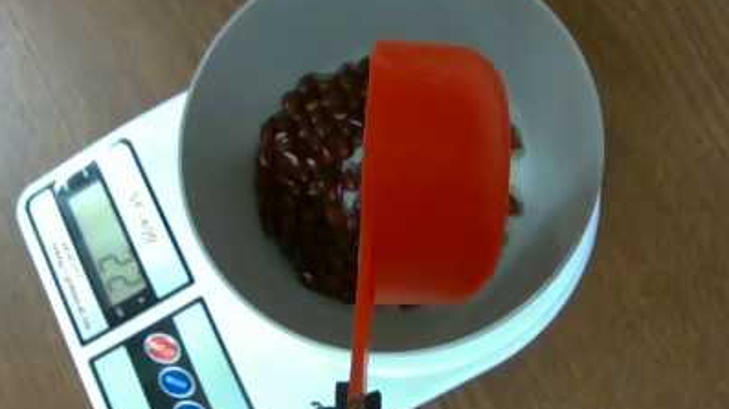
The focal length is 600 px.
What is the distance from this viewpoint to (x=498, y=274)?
0.627ft

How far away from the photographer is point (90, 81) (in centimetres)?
27.7

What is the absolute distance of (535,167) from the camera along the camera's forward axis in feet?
0.654

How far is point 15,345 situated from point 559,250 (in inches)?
9.08

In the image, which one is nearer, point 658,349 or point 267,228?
point 267,228

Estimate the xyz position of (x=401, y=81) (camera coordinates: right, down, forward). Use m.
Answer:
(0.007, -0.022, 0.106)

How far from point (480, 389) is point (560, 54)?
13.3cm

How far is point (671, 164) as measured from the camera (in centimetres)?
24.4

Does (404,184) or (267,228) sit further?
(267,228)

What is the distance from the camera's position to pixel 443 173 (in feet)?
0.348

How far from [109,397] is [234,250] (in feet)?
0.342

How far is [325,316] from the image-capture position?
0.591 ft

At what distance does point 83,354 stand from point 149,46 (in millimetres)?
139

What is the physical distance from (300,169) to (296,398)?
0.086 metres

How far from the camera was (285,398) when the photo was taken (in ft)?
0.716

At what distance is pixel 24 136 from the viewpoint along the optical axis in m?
0.275

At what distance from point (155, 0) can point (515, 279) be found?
0.212m

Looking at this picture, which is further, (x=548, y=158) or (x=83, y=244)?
(x=83, y=244)

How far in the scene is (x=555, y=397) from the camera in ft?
0.757

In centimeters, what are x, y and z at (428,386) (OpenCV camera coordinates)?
(2.3, 6.6, 21.4)

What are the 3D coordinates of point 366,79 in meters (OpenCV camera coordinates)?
(0.001, -0.043, 0.206)

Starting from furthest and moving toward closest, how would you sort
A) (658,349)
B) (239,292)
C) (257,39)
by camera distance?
(658,349), (257,39), (239,292)

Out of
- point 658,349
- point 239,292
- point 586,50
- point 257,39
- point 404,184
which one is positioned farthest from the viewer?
point 586,50
